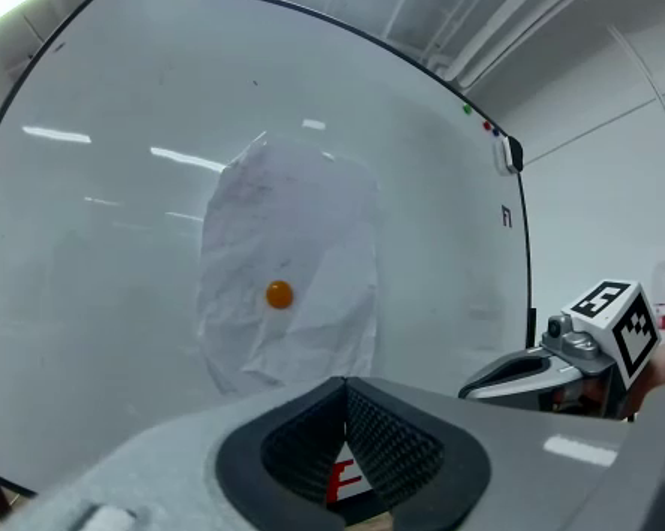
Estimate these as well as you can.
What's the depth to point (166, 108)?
Depth: 22.4 centimeters.

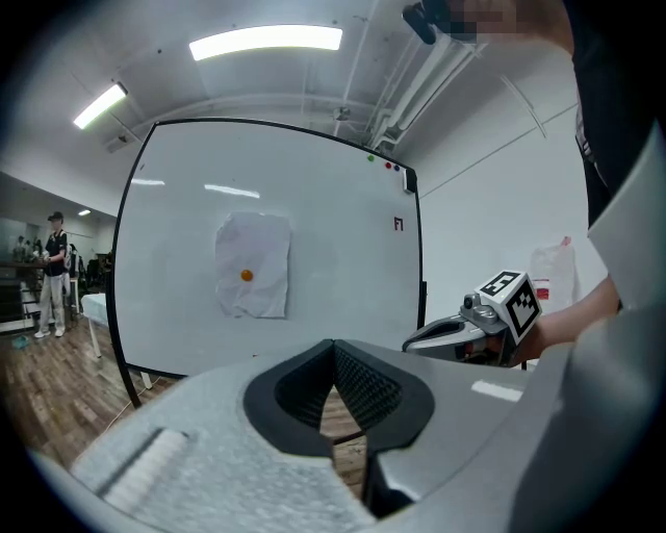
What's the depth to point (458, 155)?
Depth: 112.1 centimeters.

